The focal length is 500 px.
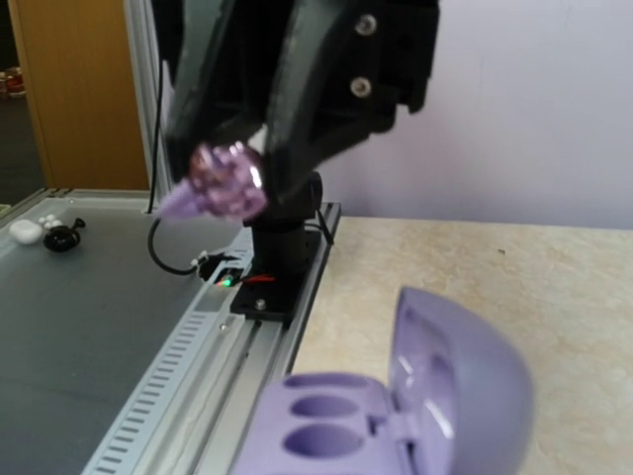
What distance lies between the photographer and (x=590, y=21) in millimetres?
607

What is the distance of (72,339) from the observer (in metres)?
0.497

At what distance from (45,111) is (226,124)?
4.639ft

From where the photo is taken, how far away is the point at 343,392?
0.087m

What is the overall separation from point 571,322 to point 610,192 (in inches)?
12.76

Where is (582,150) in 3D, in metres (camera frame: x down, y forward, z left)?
(-0.129, 0.689, -0.401)

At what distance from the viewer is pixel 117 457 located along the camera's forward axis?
14.22 inches

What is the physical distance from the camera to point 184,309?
21.44 inches

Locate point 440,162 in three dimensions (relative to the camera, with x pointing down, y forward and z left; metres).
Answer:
(-0.112, 0.740, -0.193)

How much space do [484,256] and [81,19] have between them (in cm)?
114.6

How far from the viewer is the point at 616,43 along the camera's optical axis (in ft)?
2.010

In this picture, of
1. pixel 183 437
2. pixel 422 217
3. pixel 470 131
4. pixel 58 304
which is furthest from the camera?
pixel 422 217

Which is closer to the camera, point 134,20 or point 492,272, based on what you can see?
point 492,272

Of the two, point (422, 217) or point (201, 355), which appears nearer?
point (201, 355)

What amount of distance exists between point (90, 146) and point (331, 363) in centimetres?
116.6

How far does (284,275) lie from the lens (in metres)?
0.583

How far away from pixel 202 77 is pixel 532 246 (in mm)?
624

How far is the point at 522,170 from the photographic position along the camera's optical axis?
2.362ft

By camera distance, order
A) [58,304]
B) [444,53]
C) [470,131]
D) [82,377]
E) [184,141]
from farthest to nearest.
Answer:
[470,131], [444,53], [58,304], [82,377], [184,141]

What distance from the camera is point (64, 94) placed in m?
1.288

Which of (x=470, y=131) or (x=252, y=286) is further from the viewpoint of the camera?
(x=470, y=131)

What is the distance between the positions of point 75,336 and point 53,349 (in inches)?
1.08

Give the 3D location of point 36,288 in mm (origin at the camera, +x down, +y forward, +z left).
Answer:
(64, 587, 347)
